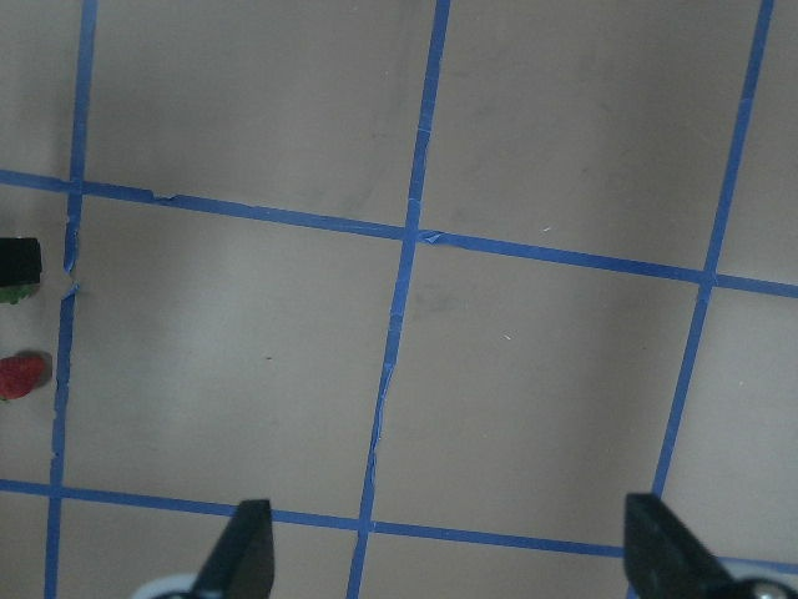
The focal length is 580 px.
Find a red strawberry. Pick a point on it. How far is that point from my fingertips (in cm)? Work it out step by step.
Where the fingertips would meet: pixel (444, 510), depth ~ 16.0 cm
Red strawberry: pixel (20, 373), depth ~ 41.5 cm
Ahead = object depth - fingertip depth = 41.5 - 16.0 = 25.5 cm
Right of the fingertips ~ -28.6 cm
Down from the fingertips ~ -0.6 cm
Distance = sqrt(ahead**2 + right**2 + down**2) = sqrt(25.5**2 + (-28.6)**2 + (-0.6)**2) = 38.3 cm
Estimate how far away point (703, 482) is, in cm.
48.5
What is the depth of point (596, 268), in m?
0.448
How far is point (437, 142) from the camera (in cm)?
42.4
